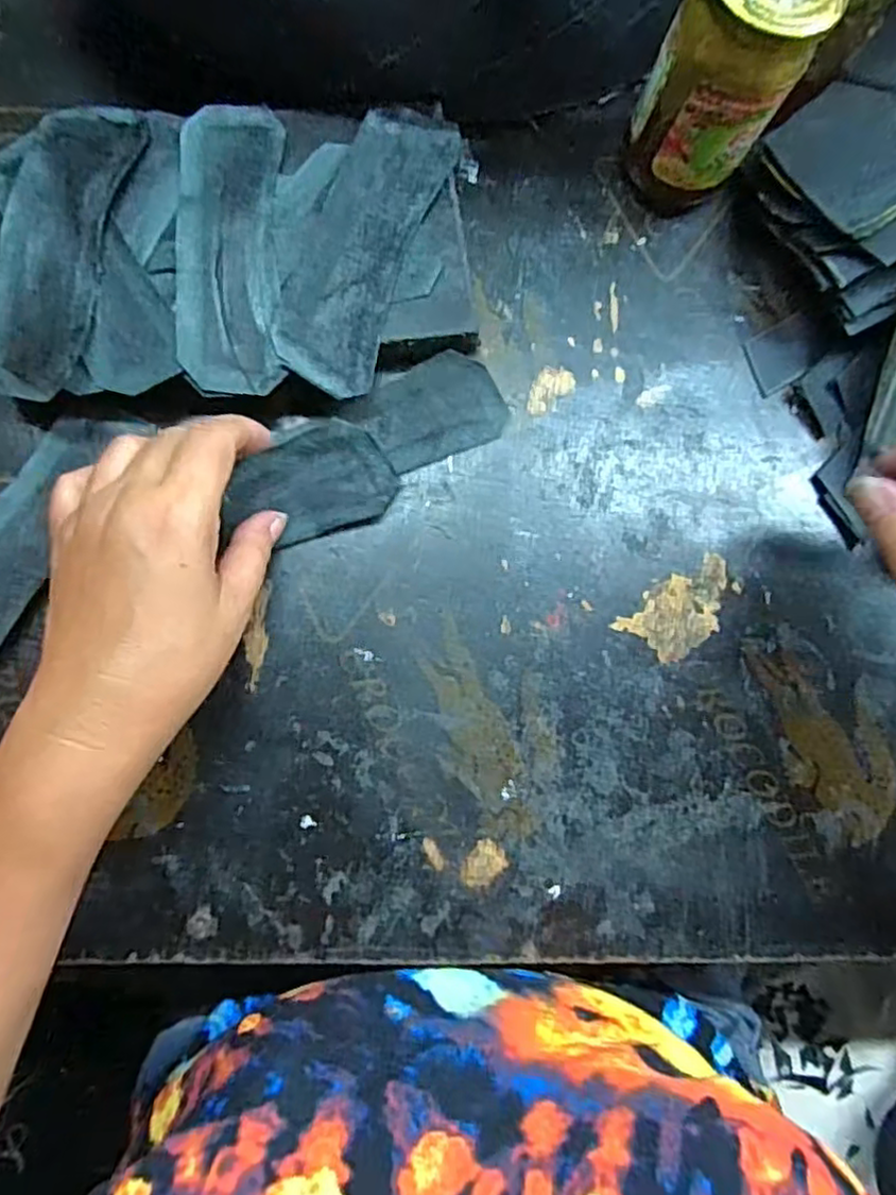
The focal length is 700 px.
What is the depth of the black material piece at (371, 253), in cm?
34.2
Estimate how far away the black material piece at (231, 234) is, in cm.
33.3
